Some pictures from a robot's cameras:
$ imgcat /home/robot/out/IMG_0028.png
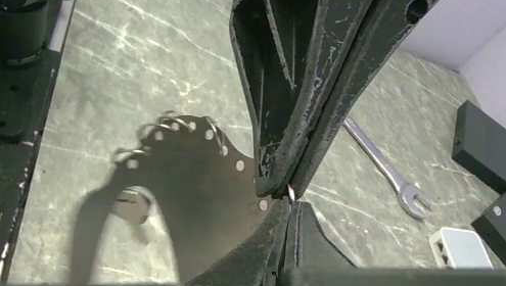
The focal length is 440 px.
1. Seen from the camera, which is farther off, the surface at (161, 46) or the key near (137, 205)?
the surface at (161, 46)
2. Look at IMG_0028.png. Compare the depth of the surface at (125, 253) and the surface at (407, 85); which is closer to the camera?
the surface at (125, 253)
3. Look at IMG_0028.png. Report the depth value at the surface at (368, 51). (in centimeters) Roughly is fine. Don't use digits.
fourteen centimetres
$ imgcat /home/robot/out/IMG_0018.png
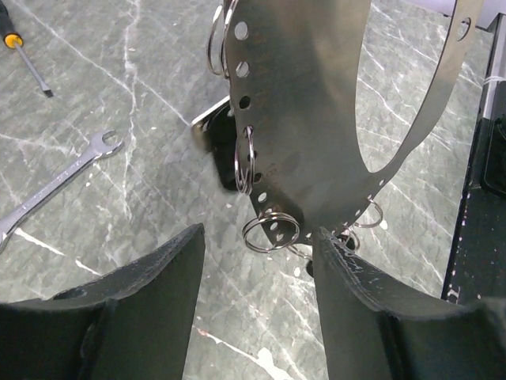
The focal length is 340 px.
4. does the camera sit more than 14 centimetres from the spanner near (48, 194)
yes
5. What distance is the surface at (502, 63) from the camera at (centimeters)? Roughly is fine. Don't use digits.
forty-nine centimetres
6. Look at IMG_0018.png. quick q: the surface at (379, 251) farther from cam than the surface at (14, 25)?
no
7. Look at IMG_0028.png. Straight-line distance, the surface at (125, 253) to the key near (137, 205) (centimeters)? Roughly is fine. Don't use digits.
four centimetres
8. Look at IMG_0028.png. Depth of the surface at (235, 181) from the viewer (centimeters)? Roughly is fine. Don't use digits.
forty-five centimetres
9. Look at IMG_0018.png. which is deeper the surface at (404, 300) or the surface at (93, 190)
the surface at (93, 190)
